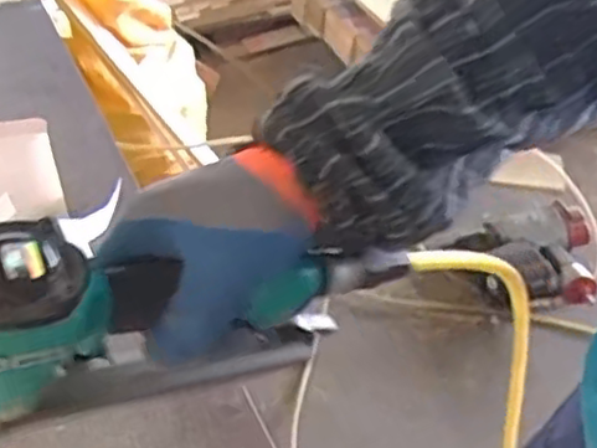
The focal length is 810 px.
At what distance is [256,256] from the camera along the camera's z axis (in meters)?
0.39

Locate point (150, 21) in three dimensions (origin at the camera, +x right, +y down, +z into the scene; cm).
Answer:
(-32.8, -44.9, 178.4)

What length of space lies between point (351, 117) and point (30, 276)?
170mm

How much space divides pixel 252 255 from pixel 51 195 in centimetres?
47.1

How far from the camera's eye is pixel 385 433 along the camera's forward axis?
1665 mm

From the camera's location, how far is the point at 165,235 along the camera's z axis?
0.39 metres

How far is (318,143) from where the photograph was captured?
1.292 feet

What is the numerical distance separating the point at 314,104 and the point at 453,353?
1426 mm

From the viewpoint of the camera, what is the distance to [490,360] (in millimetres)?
1764

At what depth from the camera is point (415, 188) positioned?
1.397ft

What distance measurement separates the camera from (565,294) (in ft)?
6.01

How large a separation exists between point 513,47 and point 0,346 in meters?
0.29

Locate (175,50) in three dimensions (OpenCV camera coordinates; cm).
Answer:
(-28.3, -39.9, 185.4)

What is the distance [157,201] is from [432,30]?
164 millimetres

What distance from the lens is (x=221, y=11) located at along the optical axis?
2574mm

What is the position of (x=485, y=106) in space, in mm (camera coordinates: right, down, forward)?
(92, -60, 444)

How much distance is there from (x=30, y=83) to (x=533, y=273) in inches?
47.28

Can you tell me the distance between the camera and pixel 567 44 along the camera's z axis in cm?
44.7
